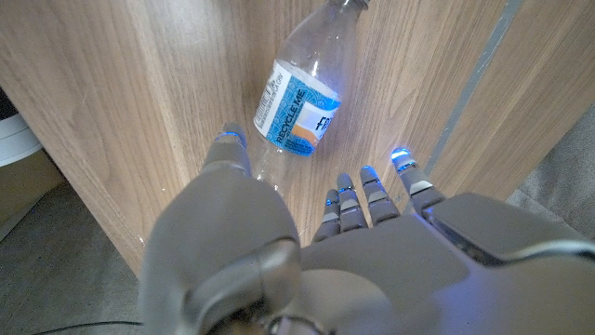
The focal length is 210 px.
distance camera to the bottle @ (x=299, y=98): 6.2in
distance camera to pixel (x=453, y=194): 15.4in
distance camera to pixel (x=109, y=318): 29.3in
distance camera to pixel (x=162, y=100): 7.6in
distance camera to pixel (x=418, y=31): 8.3in
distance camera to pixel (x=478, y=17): 8.5in
